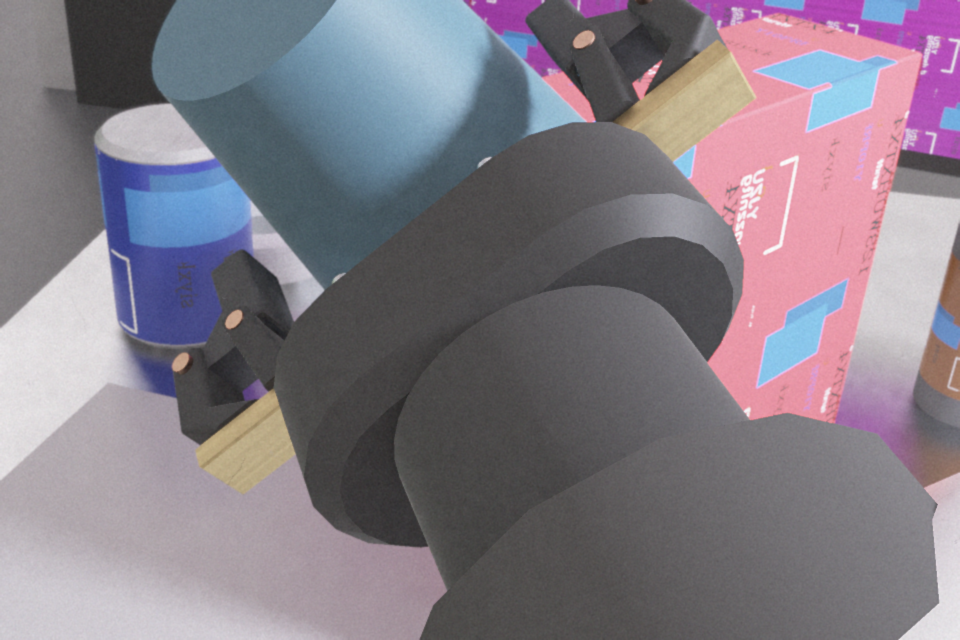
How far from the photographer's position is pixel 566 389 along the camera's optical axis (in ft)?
0.56

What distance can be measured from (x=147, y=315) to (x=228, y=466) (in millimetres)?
392

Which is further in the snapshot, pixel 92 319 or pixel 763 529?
pixel 92 319

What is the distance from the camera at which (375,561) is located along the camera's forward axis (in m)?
0.49

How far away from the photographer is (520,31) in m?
0.74

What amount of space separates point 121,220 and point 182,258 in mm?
35

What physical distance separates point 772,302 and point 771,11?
33.4cm

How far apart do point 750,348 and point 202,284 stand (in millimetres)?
305

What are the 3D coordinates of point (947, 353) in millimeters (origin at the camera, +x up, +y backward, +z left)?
(-16, -581, -228)

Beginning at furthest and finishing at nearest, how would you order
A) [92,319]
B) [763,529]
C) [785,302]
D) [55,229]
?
1. [55,229]
2. [92,319]
3. [785,302]
4. [763,529]

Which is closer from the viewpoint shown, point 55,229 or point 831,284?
point 831,284

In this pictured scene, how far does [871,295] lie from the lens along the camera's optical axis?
2.320ft

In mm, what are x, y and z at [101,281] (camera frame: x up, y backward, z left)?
(22, -680, 216)

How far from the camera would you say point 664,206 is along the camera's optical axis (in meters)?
0.19

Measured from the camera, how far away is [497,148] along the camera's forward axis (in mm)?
252

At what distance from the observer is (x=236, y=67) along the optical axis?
0.23m

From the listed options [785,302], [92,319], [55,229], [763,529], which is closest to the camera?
[763,529]

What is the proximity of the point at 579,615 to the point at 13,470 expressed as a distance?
0.45 metres

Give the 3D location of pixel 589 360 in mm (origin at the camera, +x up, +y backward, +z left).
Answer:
(-6, -174, -16)

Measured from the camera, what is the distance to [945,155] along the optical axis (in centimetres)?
68.3

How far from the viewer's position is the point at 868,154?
1.343 feet

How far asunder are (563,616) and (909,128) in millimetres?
616
